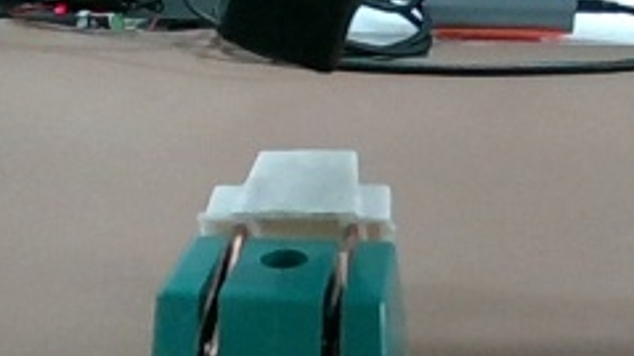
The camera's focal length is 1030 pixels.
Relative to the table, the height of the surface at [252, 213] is 5.3 cm.
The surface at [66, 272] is 0.0 cm above the table.
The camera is 12.6 cm above the table.
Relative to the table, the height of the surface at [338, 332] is 4.0 cm.
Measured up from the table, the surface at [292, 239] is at 4.9 cm.
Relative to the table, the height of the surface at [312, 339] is 4.3 cm.
